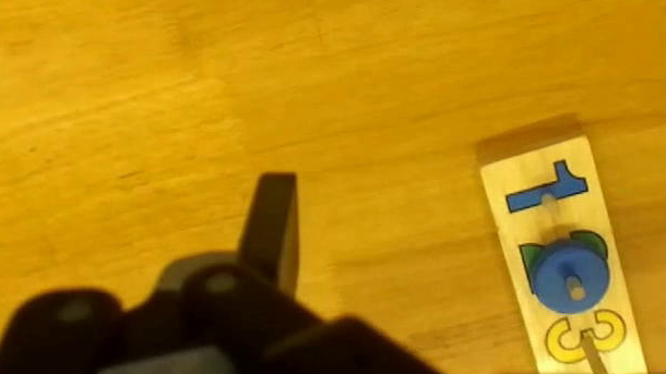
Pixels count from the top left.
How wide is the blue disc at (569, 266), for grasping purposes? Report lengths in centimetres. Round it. Around 4 cm across.
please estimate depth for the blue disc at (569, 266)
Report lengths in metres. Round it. I'd say 0.39 m.
